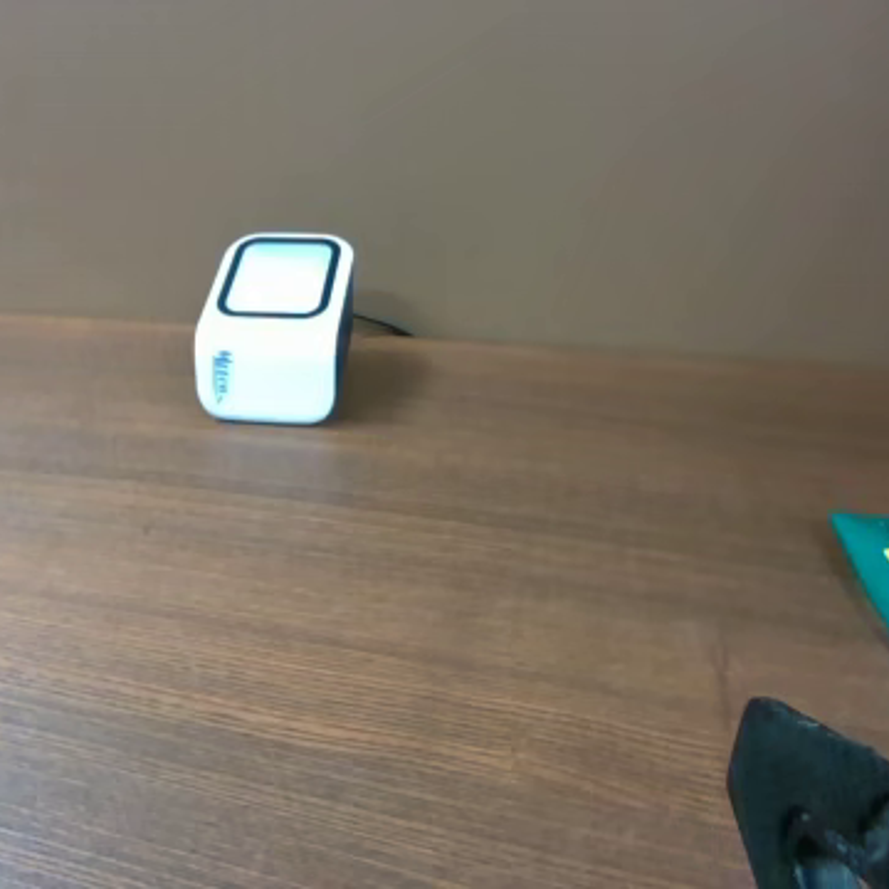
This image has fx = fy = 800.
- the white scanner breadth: 94 millimeters
